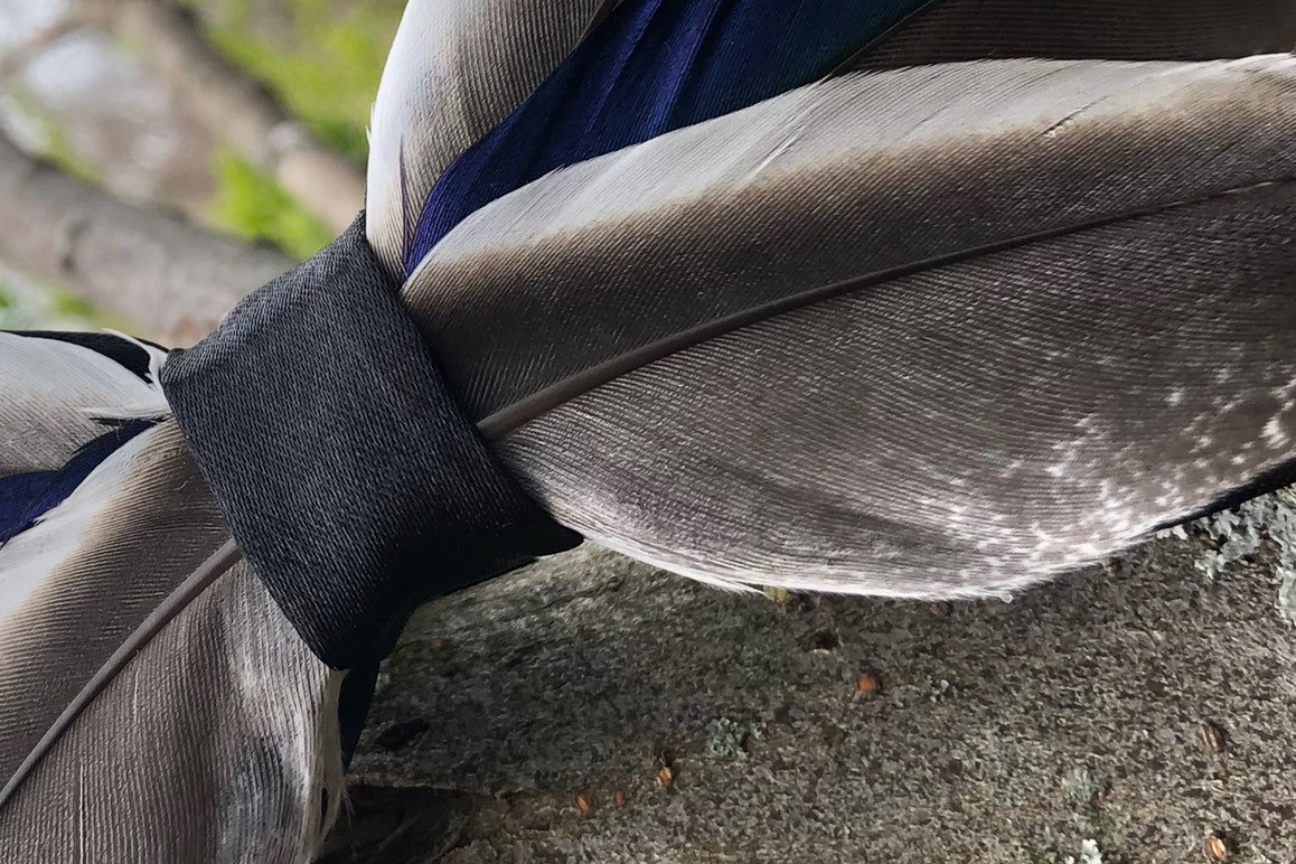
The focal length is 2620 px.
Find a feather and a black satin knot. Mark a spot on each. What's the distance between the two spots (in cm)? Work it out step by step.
Feather: pixel (944, 318), depth ≈ 15.3 cm
Black satin knot: pixel (349, 456), depth ≈ 16.3 cm
Difference in the image plane ≈ 3.6 cm
Depth difference = 16.3 - 15.3 = 1.0 cm
Total distance = sqrt(difference in the image plane^2 + depth difference^2) = sqrt(3.6^2 + 1.0^2) = 3.7 cm
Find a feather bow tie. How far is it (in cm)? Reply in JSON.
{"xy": [551, 318], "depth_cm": 16.0}
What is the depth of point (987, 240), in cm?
15.2
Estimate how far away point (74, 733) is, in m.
0.173
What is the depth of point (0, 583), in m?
0.177
